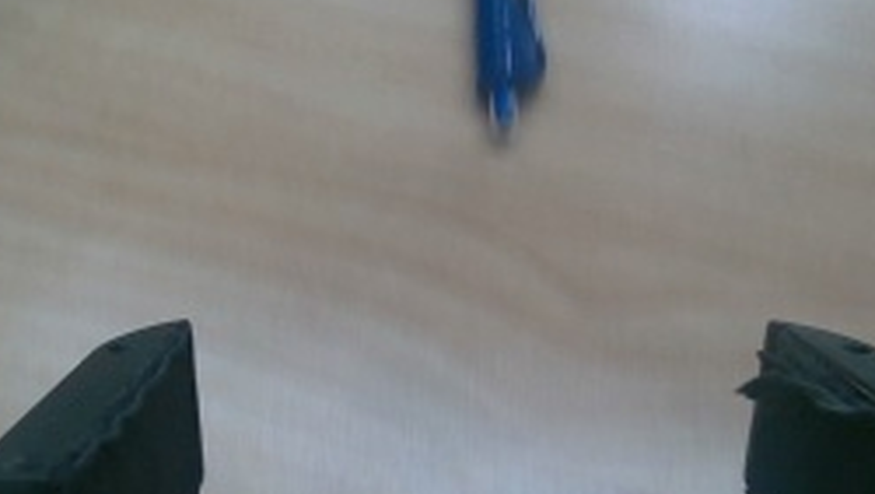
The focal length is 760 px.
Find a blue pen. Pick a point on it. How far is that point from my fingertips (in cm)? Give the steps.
Where the fingertips would meet: at (468, 366), depth ≈ 11.2 cm
Blue pen: at (505, 26), depth ≈ 17.5 cm
Forward = object depth - fingertip depth = 17.5 - 11.2 = 6.3 cm
Right of the fingertips ≈ 1.4 cm
Down from the fingertips ≈ -7.4 cm
Distance = √(forward² + right² + down²) = √(6.3² + 1.4² + (-7.4)²) = 9.8 cm
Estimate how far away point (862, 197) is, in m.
0.156
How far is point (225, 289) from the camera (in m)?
0.151
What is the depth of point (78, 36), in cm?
19.1
